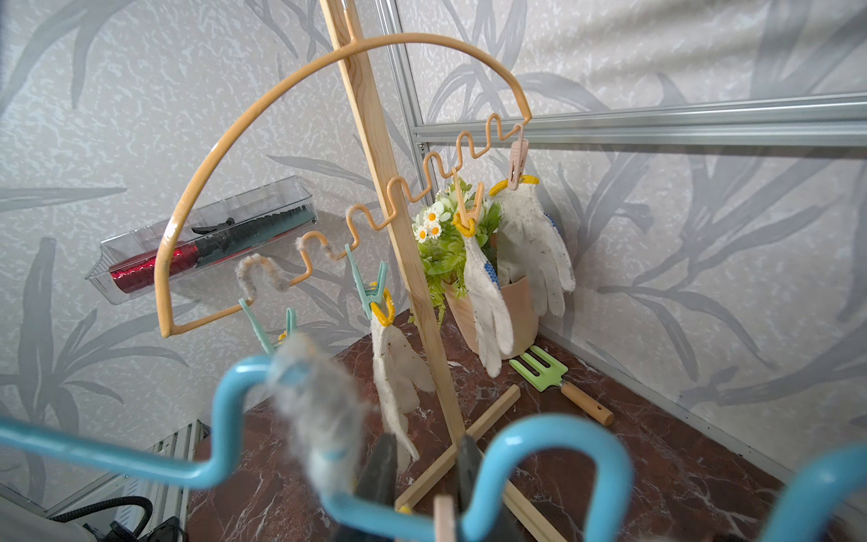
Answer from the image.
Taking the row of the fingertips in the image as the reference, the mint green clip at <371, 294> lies above it.
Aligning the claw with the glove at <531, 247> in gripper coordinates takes 15.3 centimeters to the right and 7.9 centimeters down.
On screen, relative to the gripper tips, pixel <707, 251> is higher.
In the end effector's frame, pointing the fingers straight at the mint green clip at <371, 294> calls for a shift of 5.3 centimeters to the left and 6.3 centimeters down.
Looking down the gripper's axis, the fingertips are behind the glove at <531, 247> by 34.9 centimeters.
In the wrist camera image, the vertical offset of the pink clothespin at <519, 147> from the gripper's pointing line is 4.8 centimeters up.
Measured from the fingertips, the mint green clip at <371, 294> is 21.1 centimeters away.
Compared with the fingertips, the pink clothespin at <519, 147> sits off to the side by 11.6 centimeters to the right.
